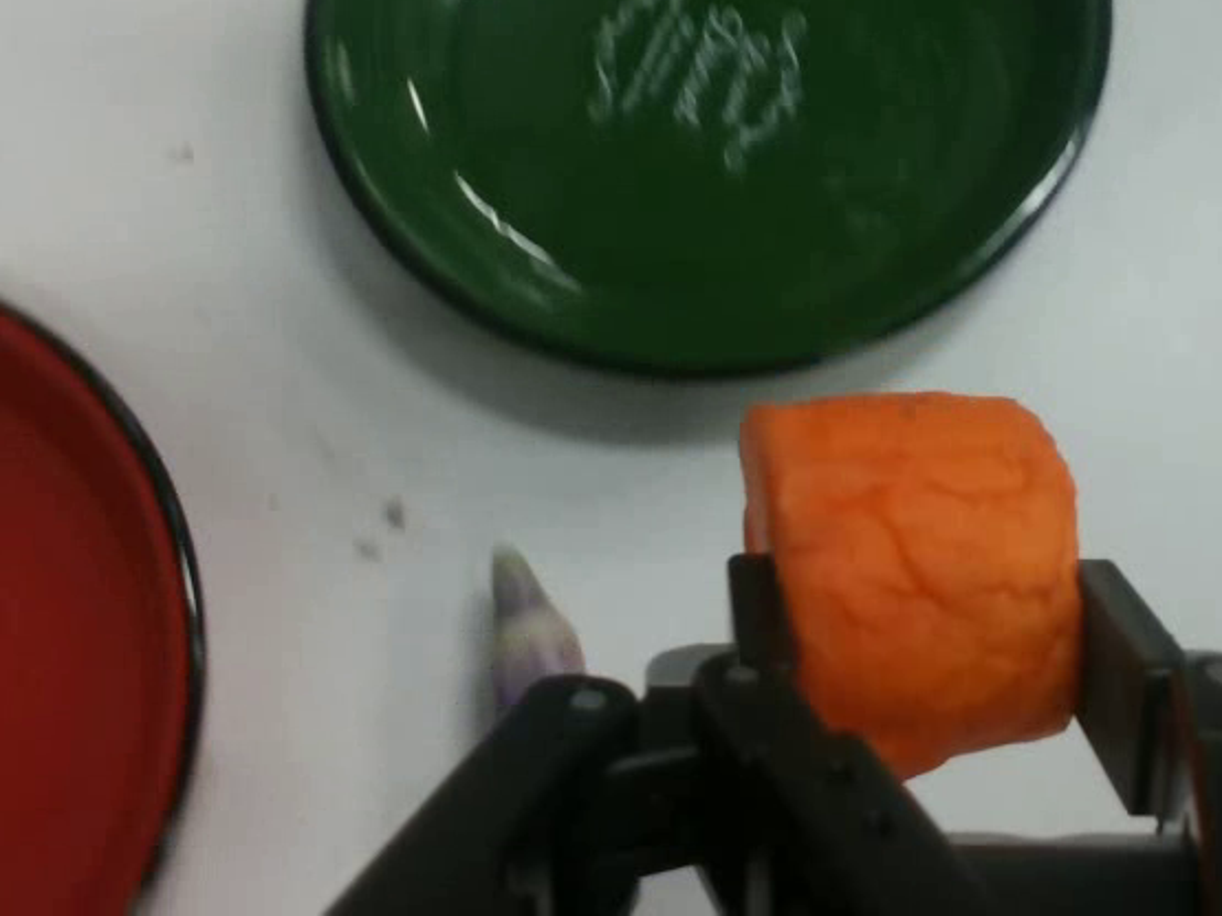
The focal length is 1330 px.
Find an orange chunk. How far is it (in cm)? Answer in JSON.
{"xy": [917, 569], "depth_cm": 16.4}
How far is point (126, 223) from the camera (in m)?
0.394
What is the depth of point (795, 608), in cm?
16.4
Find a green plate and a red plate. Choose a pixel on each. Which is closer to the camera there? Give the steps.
Green plate: at (705, 78), depth ~ 39.7 cm
Red plate: at (78, 606), depth ~ 35.7 cm
Depths: 35.7 < 39.7
Answer: red plate
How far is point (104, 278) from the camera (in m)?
0.390
